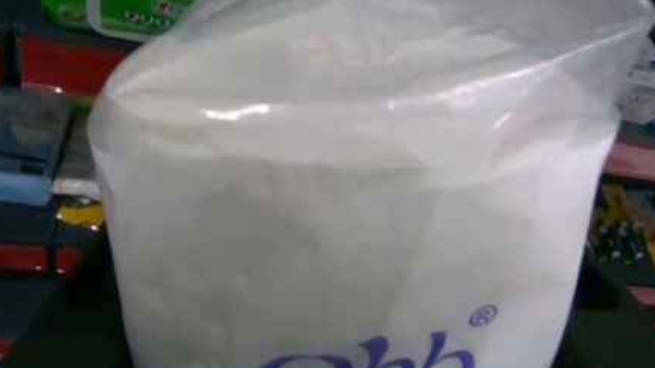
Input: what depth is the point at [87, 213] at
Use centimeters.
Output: About 71.8 cm
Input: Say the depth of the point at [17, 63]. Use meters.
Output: About 0.369 m
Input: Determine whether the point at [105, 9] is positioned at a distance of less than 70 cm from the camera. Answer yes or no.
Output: Yes
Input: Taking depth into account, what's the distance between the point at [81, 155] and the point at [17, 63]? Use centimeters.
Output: About 38.2 cm
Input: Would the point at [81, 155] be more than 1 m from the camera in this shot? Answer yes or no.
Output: No
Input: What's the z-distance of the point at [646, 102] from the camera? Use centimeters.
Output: About 55.2 cm
